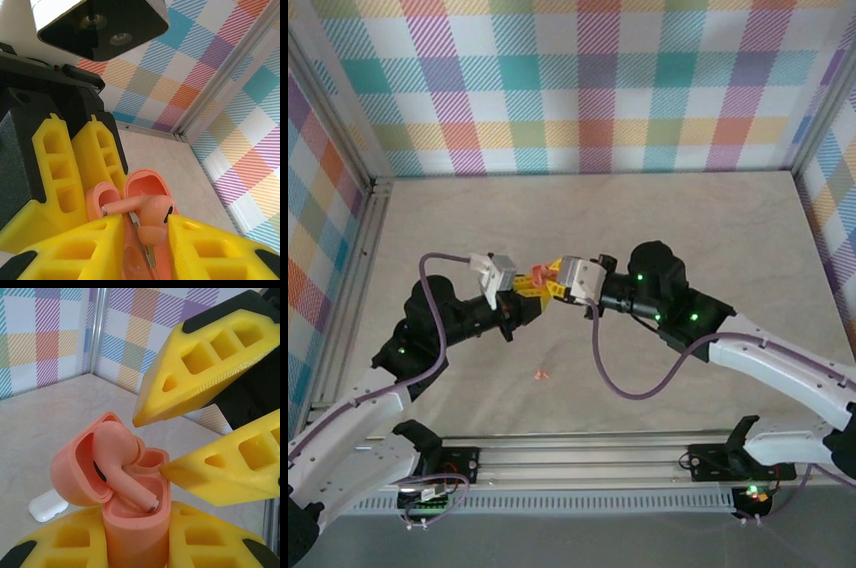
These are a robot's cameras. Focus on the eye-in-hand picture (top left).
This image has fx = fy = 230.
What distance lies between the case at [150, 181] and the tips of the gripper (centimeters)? 2.7 cm, roughly.
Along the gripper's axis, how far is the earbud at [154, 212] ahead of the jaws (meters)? 0.008 m ahead.
